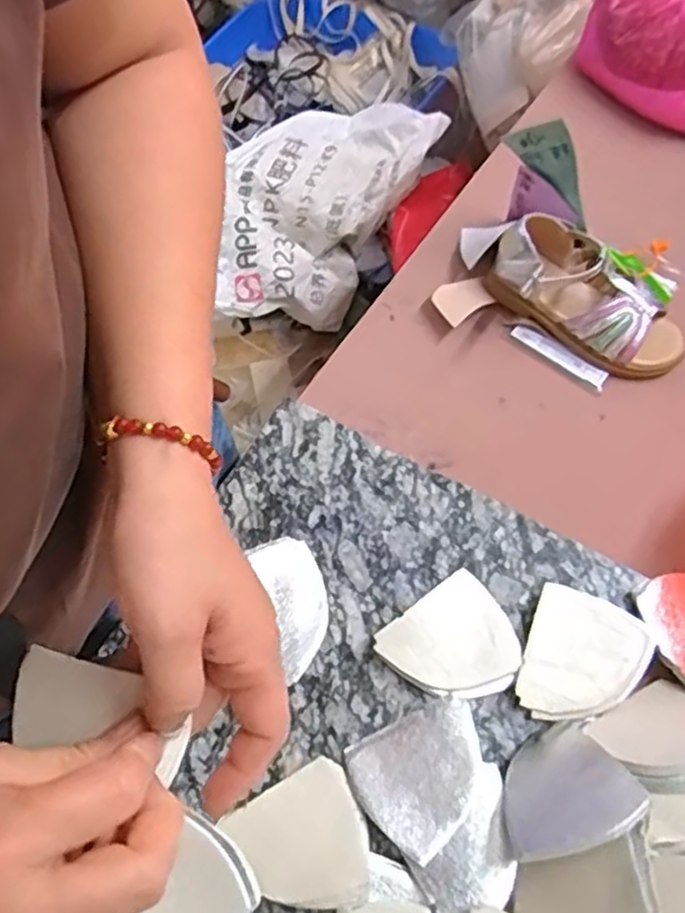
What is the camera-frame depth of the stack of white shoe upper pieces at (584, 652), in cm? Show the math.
Opposite edges: (596, 596), (554, 721)
Actual size across the view: about 8.2 cm
Apparent size = sqrt((596 - 554)^2 + (721 - 596)^2) = 132 px
Focal length: about 720 px
Distance from the camera = focal length * actual size / apparent size = 720 * 8.2 / 132 = 44.7 cm
